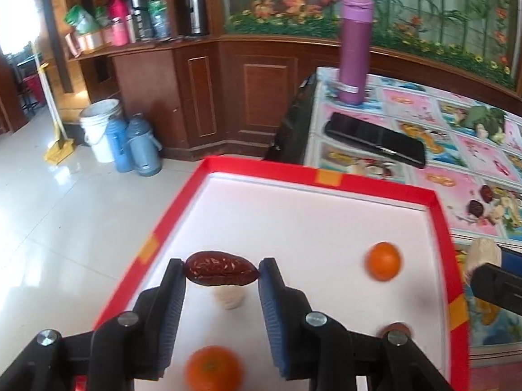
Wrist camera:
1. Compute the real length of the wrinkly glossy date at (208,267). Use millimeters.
31 mm end to end.
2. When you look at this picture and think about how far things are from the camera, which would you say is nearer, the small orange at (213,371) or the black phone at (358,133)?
The small orange is in front.
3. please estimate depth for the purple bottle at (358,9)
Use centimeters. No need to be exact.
Maybe 36 cm.
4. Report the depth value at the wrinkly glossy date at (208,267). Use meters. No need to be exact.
Looks like 0.12 m.
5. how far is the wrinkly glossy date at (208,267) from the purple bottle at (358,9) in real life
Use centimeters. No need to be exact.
About 50 cm.
